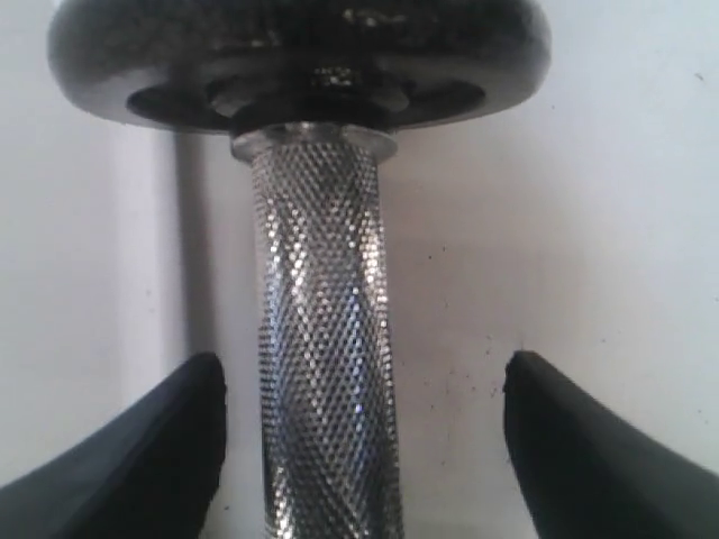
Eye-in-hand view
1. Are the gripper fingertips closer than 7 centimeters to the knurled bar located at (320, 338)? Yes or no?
Yes
